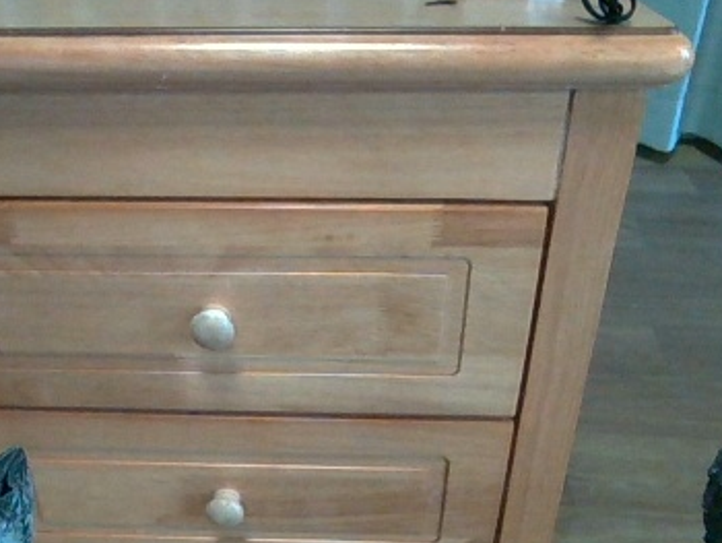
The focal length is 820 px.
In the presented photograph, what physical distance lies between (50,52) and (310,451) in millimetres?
289

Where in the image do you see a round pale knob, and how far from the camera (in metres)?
(213, 325), 0.458 metres

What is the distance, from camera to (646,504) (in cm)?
80.5

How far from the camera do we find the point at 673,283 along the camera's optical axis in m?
1.157

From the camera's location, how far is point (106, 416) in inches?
20.13

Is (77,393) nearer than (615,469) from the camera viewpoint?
Yes

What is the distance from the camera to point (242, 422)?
516 mm

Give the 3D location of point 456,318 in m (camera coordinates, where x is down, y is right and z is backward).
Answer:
(0.027, 0.054, -0.478)

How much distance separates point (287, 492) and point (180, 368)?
0.401 feet

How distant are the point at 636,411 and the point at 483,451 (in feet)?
1.472

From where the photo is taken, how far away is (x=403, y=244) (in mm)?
453

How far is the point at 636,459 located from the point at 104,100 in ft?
2.194

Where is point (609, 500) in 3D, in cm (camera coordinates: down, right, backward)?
(22.0, 23.6, -80.5)

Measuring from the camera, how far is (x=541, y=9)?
432mm

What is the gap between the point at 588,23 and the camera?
40.7cm

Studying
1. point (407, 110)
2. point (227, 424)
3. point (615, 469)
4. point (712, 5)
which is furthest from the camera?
point (712, 5)

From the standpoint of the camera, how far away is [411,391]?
505 millimetres

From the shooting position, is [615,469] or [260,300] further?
[615,469]
